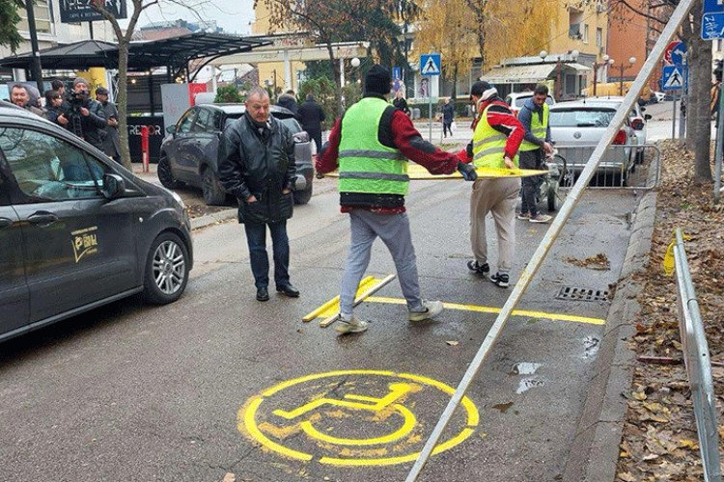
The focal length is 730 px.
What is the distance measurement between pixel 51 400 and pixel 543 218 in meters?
7.49

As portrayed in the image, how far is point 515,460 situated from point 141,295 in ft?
13.1

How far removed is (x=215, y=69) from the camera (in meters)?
41.6

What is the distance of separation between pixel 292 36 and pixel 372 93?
21401mm

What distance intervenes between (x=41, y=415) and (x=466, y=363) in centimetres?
280

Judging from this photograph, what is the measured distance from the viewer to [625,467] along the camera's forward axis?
11.3 feet

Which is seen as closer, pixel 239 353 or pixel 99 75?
pixel 239 353

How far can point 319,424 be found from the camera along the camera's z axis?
4.25 m

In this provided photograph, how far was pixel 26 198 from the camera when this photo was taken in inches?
207

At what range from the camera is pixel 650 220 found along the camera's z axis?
9430mm

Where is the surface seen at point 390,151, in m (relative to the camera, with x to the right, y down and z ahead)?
(0.21, -0.67, 5.41)

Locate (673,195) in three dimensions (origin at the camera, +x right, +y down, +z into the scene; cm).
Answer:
(479, -71, 1117)

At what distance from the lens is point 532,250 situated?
8672mm

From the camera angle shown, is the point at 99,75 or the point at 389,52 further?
the point at 389,52

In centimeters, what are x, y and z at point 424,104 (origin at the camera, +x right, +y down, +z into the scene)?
(486, -1066, 5662)

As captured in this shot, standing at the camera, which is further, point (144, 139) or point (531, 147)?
point (144, 139)

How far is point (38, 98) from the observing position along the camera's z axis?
12555 mm

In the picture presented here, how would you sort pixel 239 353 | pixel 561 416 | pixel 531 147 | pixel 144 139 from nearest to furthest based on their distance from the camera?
pixel 561 416
pixel 239 353
pixel 531 147
pixel 144 139

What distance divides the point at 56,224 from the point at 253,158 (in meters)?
1.80

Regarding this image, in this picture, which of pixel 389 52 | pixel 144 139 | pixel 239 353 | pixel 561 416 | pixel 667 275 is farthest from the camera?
pixel 389 52

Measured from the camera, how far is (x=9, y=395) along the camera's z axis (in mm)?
4793

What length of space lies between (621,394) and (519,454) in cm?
78

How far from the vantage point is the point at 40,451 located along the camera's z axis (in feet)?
13.1
